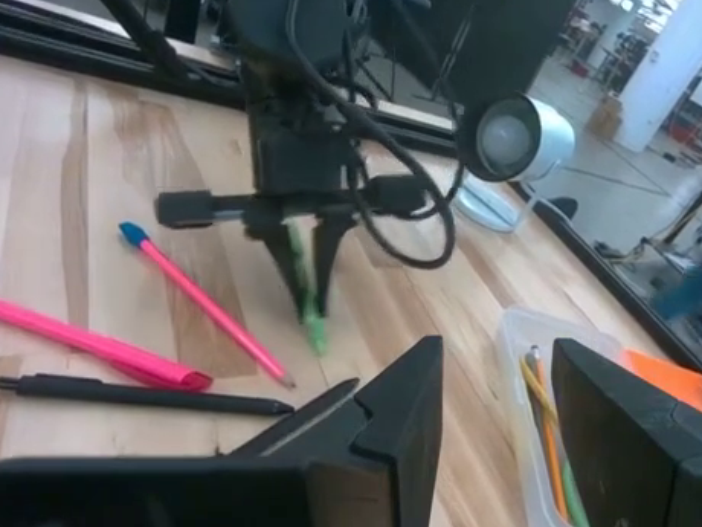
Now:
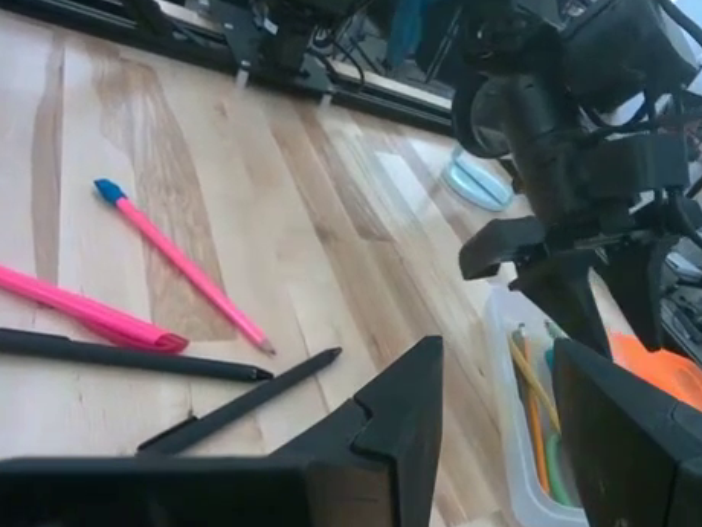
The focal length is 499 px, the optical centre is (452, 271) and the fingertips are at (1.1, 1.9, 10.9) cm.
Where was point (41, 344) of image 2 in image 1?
[77, 388]
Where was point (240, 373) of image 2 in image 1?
[262, 407]
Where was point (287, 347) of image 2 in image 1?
[307, 380]
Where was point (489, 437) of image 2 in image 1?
[505, 462]
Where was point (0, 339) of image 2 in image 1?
[39, 385]
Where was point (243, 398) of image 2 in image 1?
[266, 432]
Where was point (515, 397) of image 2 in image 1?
[529, 421]
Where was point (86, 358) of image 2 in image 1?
[118, 399]
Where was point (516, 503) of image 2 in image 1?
out of view
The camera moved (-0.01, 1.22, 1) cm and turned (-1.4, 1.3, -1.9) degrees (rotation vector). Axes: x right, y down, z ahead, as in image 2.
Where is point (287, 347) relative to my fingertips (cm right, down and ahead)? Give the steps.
Match in image 1: (307, 380)
Lens distortion: small
With the camera's turn undone = (307, 380) rotated by (1.4, -1.3, 1.9) degrees = (292, 363)
Parallax in y = 363 - 347 = 16 px
Pixels from centre = 363 - 271 = 92 px
Depth = (focal length · move down - pixels from centre · move ahead) / parallax = (499 · 1.22 - 92 · 1) / 16 = (608.78 - 92) / 16 = 516.78 / 16 = 32.3 cm
Right of the camera = (x - centre x) · depth / focal length = (287 - 452) · 32.3 / 499 = -10.7 cm
Down from the camera = (y - centre y) · depth / focal length = (347 - 271) · 32.3 / 499 = 4.9 cm
From the fingertips = (right, down, depth) - fingertips = (-10.7, 4.9, 32.3) - (1.1, 1.9, 10.9) = (-11.8, 3.0, 21.4) cm
Between the fingers? no
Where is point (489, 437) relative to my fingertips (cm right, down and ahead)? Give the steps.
Match in image 1: (505, 462)
Lens distortion: small
With the camera's turn undone = (505, 462) rotated by (1.4, -1.3, 1.9) degrees = (487, 449)
Parallax in y = 449 - 437 = 12 px
Pixels from centre = 449 - 271 = 178 px
Depth = (focal length · move down - pixels from centre · move ahead) / parallax = (499 · 1.22 - 178 · 1) / 12 = (608.78 - 178) / 12 = 430.78 / 12 = 35.9 cm
Right of the camera = (x - centre x) · depth / focal length = (489 - 452) · 35.9 / 499 = 2.7 cm
Down from the camera = (y - centre y) · depth / focal length = (437 - 271) · 35.9 / 499 = 11.9 cm
From the fingertips = (right, down, depth) - fingertips = (2.7, 11.9, 35.9) - (1.1, 1.9, 10.9) = (1.6, 10.0, 25.0) cm
Between the fingers? no
